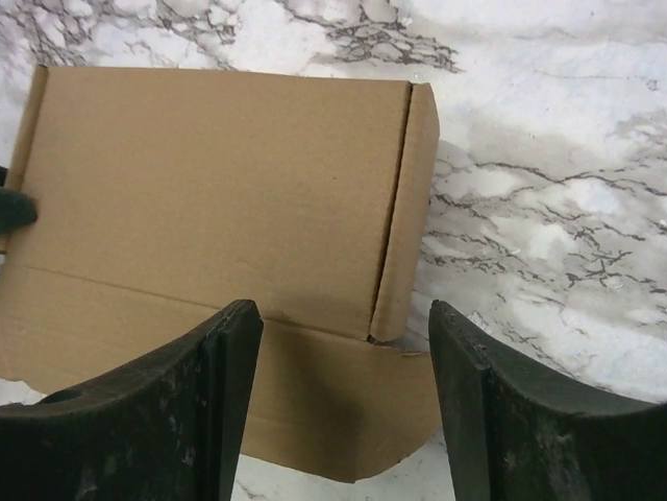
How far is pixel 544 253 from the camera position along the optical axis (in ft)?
0.604

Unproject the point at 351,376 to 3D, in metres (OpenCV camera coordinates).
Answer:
(0.006, 0.042, 0.152)

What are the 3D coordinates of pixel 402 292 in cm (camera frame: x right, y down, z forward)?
(2.5, 1.5, 15.9)

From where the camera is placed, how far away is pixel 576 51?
19.1cm

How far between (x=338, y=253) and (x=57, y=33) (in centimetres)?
25.6

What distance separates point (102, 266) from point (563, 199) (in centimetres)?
19.2

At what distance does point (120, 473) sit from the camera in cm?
6.5

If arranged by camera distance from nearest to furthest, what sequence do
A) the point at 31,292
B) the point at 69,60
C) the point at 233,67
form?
the point at 31,292 → the point at 233,67 → the point at 69,60

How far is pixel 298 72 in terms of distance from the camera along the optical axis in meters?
0.232

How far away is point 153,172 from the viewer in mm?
186

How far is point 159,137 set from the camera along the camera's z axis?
0.188m

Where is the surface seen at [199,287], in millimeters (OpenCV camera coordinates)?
(-50, 14, 172)

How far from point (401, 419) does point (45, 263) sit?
0.162 metres

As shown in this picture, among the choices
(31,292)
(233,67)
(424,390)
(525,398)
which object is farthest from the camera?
(233,67)

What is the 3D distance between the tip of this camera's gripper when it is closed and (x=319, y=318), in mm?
11

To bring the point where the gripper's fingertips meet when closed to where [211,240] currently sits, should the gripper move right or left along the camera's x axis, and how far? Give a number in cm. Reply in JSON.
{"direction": "left", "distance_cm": 4.9}

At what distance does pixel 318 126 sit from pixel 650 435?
0.145m

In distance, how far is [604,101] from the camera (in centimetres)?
18.4

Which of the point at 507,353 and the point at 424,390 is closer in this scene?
the point at 507,353

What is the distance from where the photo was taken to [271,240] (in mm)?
165

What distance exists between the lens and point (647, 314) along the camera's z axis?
0.555 ft

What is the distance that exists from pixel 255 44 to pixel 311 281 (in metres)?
0.150

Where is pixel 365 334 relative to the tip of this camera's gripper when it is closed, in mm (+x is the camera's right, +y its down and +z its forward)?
(8, 8, 1)

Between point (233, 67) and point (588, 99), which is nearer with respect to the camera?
point (588, 99)

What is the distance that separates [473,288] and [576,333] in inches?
1.74

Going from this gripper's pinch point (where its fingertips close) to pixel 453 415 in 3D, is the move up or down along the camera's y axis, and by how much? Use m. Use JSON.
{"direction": "down", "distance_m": 0.020}

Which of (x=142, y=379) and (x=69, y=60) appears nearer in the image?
(x=142, y=379)
